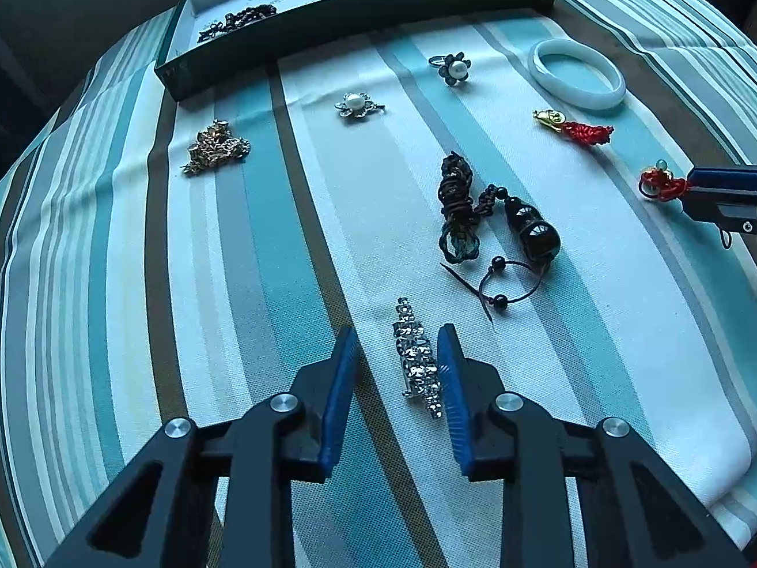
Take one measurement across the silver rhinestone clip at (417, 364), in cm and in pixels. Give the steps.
Real size ≈ 4.2 cm
Edge pixels: (405, 297), (426, 408)
Apparent size = √((426 − 405)² + (408 − 297)²) = 113 px
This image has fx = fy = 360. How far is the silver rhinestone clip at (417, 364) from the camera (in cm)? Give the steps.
Depth = focal length × real size ÷ apparent size = 360 × 4.2 ÷ 113 = 13.4 cm
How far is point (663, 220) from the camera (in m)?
0.146
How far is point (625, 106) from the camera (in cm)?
18.4
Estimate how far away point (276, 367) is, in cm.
13.0
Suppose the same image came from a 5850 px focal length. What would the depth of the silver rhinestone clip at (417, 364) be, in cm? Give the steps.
Depth = focal length × real size ÷ apparent size = 5850 × 4.2 ÷ 113 = 217.4 cm
